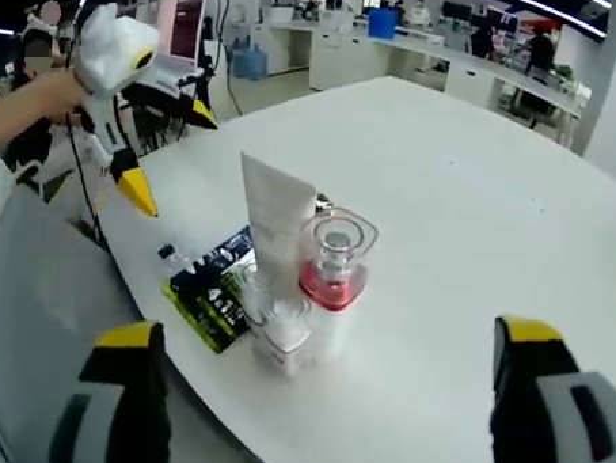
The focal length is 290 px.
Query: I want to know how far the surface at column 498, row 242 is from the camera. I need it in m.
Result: 0.366 meters
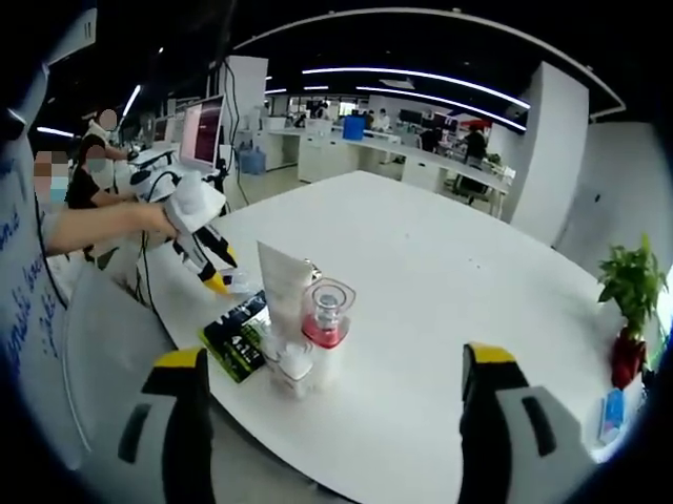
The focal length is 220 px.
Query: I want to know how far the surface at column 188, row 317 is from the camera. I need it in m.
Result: 0.305 meters
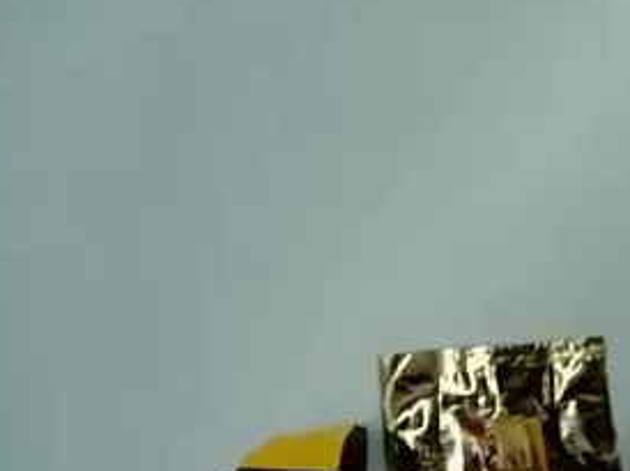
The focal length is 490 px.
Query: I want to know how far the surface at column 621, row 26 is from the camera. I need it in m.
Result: 0.149 meters
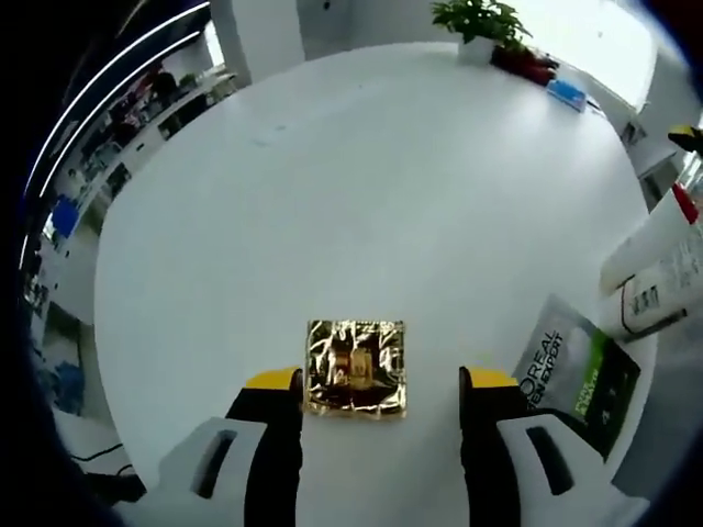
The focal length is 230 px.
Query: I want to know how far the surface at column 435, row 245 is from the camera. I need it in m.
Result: 0.168 meters
